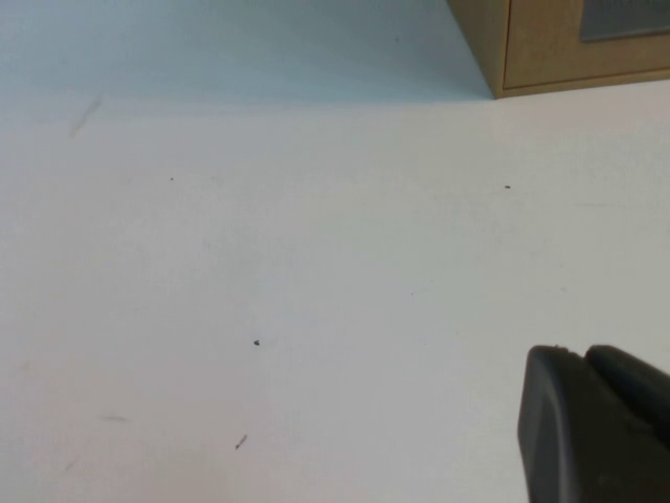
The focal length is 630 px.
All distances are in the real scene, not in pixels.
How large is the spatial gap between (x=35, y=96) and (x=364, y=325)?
288mm

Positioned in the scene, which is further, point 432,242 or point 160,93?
point 160,93

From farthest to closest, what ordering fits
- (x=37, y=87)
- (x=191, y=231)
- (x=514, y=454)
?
1. (x=37, y=87)
2. (x=191, y=231)
3. (x=514, y=454)

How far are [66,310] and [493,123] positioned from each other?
230 millimetres

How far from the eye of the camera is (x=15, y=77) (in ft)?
1.426

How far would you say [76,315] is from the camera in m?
0.273

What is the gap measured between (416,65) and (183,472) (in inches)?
10.78

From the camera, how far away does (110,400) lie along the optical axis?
0.242 meters

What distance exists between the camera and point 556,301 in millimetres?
253

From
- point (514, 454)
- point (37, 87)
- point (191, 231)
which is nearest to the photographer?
point (514, 454)

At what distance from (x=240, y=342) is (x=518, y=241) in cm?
12.7

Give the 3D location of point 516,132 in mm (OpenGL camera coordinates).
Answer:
(93, 65, -332)

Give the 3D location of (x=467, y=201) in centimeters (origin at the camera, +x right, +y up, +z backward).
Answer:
(6.1, 2.6, -30.0)

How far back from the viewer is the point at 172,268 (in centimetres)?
28.7

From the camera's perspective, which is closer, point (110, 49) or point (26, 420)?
point (26, 420)

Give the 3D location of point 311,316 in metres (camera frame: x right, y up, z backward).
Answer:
(-0.011, -0.024, -0.261)

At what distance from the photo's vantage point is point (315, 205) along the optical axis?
0.308m

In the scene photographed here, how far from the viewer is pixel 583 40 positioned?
33.4 cm

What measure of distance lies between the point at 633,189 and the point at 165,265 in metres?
0.216

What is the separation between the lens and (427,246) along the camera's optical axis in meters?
0.282

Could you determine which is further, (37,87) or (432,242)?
(37,87)

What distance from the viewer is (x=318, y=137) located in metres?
0.347

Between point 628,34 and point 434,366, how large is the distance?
215 mm
